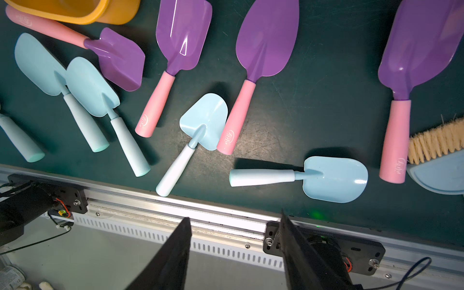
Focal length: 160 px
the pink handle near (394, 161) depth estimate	21cm
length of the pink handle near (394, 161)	10cm
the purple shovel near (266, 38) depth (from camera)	21cm
